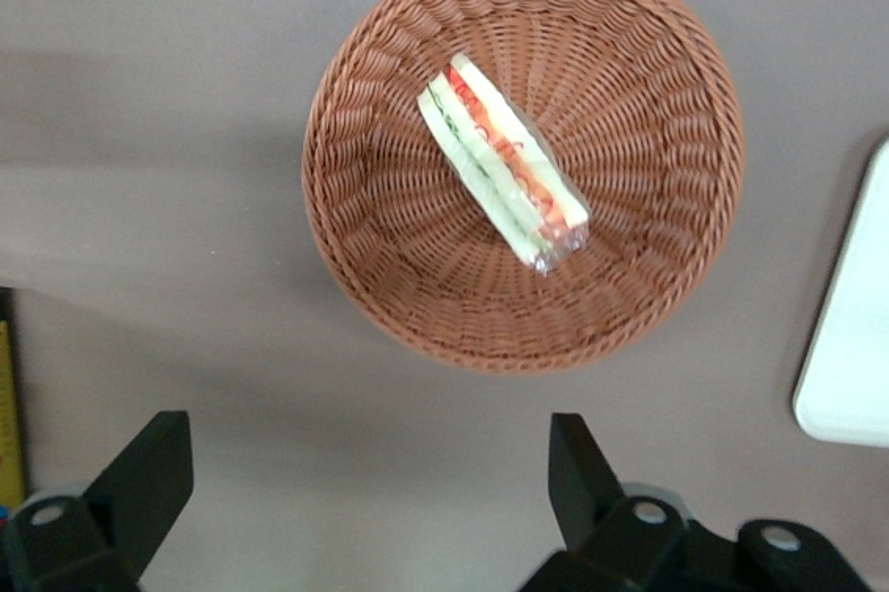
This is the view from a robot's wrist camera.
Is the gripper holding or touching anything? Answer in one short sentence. No, the jaws are open and nothing is between them.
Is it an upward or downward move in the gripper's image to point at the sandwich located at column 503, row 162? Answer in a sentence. In the wrist camera image, pointing straight at the sandwich located at column 503, row 162 requires the gripper to move up.
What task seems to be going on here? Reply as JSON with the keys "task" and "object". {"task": "putting food into or taking it out of a basket", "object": "wrapped sandwich"}
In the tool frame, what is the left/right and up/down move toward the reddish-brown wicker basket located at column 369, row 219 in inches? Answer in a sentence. Lining up the fingers on the reddish-brown wicker basket located at column 369, row 219 means moving them 1.0 in to the left and 0.3 in up.
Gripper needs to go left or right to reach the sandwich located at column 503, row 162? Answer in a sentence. The sandwich located at column 503, row 162 lies to the gripper's right.
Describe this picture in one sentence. Seen from above, a wrapped sandwich lies in a round woven basket on a grey surface, with black gripper jaws at the bottom, part of a white object on the right and part of a yellow and black item on the left.
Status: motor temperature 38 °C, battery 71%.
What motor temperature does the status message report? 38 °C
